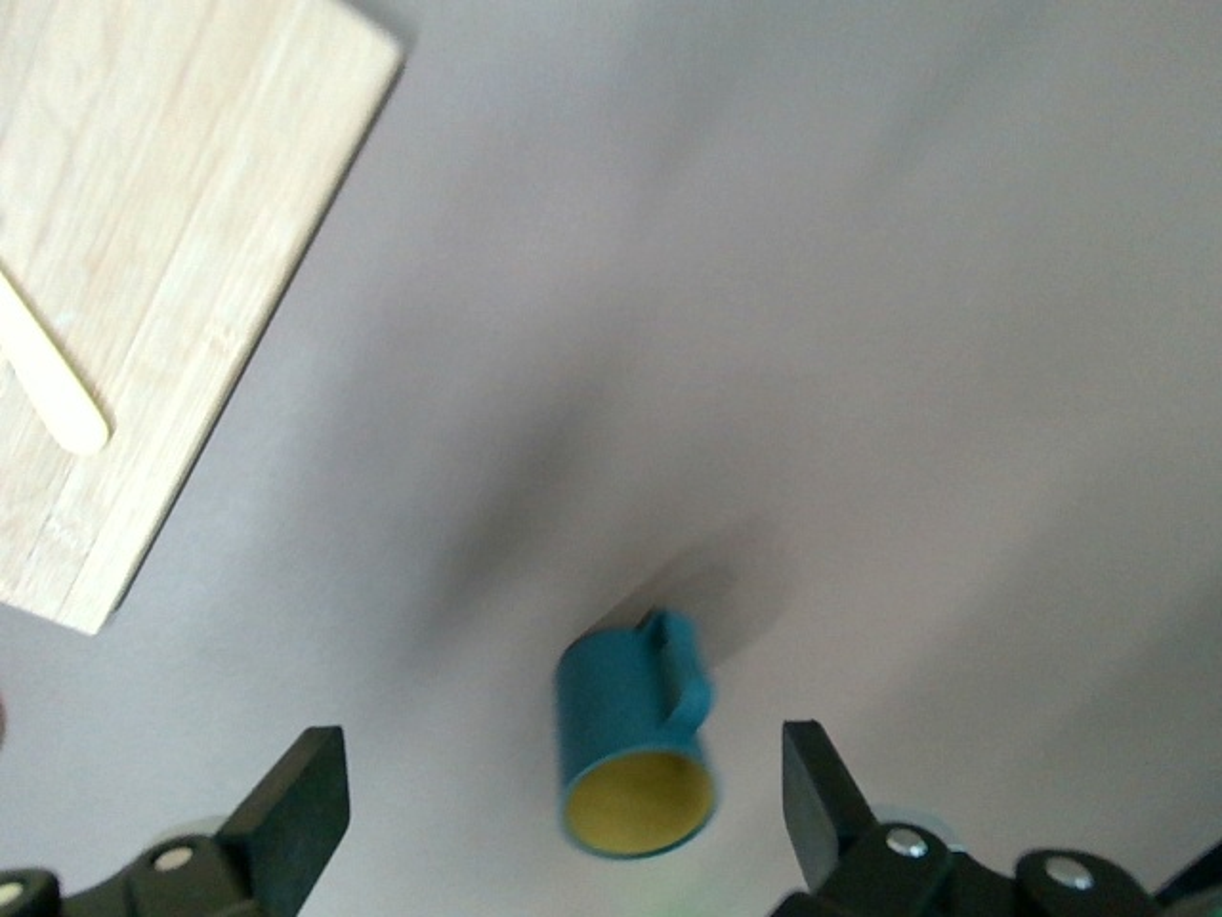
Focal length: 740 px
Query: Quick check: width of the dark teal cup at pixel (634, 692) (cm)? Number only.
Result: 7.1
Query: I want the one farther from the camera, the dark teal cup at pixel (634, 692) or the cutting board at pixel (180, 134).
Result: dark teal cup
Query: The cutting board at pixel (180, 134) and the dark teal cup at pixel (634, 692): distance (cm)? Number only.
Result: 32.2
